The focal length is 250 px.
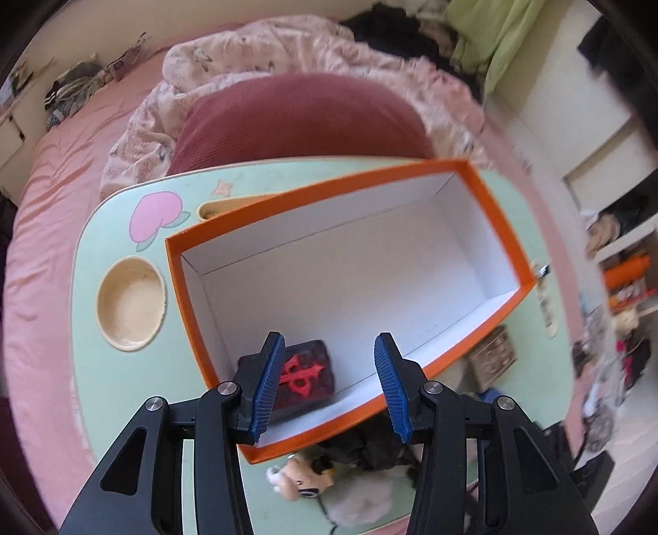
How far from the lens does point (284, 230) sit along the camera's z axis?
0.590ft

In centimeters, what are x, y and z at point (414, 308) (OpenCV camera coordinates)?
(7.3, 2.7, 20.2)

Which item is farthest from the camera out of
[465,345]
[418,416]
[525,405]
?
[525,405]

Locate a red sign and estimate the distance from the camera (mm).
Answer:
[312, 370], 154 mm

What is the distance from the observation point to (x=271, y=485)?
14.2 cm

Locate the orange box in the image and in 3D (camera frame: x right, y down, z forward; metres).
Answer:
(493,214), at (0.145, -0.054, 0.182)

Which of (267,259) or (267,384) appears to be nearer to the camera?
(267,384)

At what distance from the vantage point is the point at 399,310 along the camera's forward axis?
199 millimetres

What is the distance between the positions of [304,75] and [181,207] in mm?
220

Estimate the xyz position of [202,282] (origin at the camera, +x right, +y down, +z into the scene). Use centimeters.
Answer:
(-9.5, 0.5, 17.6)

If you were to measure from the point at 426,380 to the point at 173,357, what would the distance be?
17.4cm

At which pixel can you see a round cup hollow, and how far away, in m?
[132,302], 0.171 m

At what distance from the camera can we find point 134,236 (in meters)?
0.18

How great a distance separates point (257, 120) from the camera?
0.21 meters

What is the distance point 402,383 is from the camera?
0.259ft

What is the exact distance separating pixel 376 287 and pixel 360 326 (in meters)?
0.04

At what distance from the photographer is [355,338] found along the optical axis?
18.7 centimetres

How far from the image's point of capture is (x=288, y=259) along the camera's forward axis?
7.68 inches

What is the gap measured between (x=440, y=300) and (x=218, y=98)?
33.8cm

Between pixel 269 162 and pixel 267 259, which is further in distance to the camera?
pixel 269 162
